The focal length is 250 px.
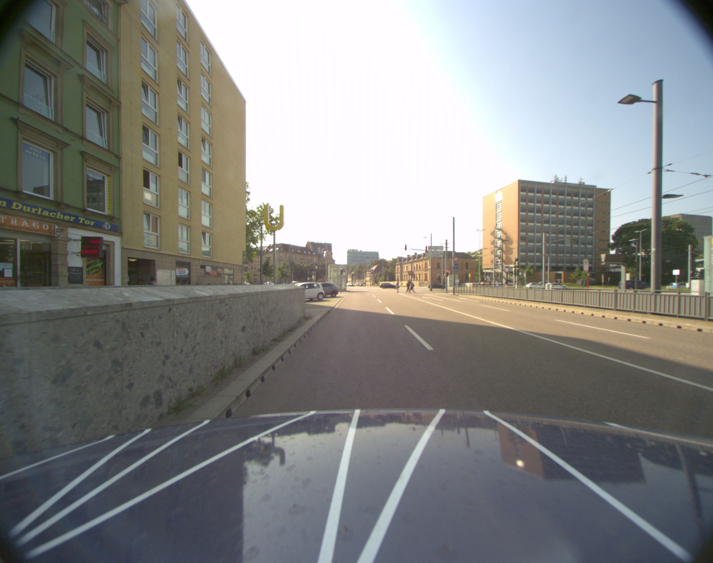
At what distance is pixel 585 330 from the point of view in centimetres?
829

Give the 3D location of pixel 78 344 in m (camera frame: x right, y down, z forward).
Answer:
(-2.08, 0.45, 1.87)

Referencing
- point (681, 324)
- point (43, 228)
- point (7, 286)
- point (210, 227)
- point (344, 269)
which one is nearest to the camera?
point (681, 324)

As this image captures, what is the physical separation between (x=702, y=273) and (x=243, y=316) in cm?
2672

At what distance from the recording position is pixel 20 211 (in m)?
9.77

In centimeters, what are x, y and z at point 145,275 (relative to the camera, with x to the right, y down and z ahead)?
(-1411, -56, 1664)

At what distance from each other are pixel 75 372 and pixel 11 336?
1.38 feet

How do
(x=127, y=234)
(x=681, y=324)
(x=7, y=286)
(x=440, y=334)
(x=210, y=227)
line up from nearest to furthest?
(x=440, y=334), (x=681, y=324), (x=7, y=286), (x=127, y=234), (x=210, y=227)

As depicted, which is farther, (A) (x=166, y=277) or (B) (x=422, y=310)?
(A) (x=166, y=277)

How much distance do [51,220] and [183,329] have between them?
13.9 m

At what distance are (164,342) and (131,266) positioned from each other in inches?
752

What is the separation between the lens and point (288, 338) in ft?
22.4

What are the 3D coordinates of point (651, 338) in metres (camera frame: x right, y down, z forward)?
(8.51, 1.56, 7.25)

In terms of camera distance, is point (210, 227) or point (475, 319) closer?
point (475, 319)

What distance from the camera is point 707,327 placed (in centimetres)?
792

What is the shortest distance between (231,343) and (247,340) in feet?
1.91

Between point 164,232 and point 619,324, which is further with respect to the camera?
point 164,232

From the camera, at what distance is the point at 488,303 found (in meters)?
18.5

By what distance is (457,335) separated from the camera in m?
7.39

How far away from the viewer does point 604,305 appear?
37.4ft

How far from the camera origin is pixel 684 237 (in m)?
66.9

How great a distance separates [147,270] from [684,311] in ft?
87.0

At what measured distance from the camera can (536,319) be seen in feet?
35.0
